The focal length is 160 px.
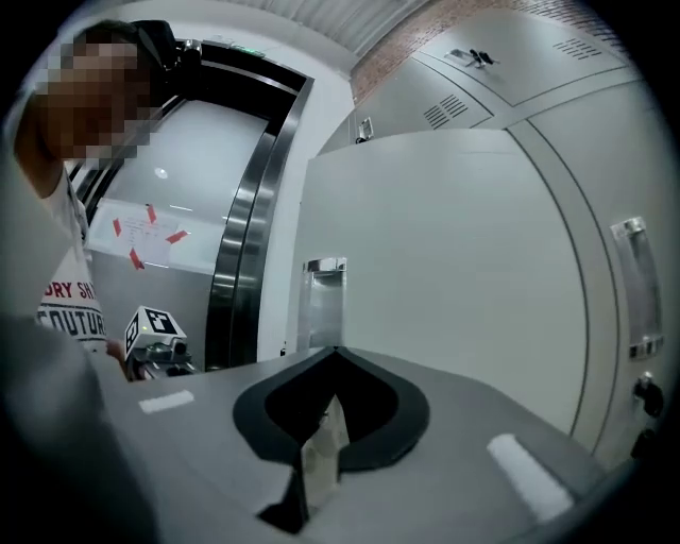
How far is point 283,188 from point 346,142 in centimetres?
32.0

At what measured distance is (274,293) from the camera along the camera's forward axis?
0.506 m

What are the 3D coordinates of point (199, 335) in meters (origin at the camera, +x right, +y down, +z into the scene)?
(-0.554, 0.256, 0.486)

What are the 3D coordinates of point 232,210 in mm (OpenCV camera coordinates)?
(-511, -281, 651)

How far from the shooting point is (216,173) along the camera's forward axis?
2.076ft

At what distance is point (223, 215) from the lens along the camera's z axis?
635 millimetres

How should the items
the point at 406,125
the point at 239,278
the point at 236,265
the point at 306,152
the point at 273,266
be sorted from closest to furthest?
the point at 406,125 → the point at 239,278 → the point at 273,266 → the point at 236,265 → the point at 306,152

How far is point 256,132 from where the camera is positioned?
31.87 inches

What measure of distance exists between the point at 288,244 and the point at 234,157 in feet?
2.277

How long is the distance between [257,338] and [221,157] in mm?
948

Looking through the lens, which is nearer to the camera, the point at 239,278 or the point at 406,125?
the point at 406,125

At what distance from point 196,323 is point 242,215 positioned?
52.0 cm

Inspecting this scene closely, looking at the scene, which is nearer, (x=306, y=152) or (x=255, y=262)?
(x=255, y=262)

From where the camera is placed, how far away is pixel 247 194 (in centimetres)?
70.6

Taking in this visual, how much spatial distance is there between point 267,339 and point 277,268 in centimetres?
23.7

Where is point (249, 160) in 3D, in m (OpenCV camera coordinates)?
(-0.528, -0.635, 0.753)

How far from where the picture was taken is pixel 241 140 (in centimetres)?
74.0

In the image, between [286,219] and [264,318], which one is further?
[286,219]

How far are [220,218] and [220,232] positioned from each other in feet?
0.233

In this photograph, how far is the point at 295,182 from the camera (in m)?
0.641

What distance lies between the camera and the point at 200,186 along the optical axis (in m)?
0.578

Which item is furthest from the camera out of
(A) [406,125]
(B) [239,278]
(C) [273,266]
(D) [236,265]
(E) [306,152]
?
(E) [306,152]

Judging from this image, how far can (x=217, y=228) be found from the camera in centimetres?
60.9
